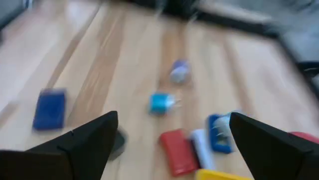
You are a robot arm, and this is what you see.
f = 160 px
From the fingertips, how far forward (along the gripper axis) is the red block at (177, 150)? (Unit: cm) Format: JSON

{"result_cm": 9.3}

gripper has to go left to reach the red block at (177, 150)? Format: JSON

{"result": false}

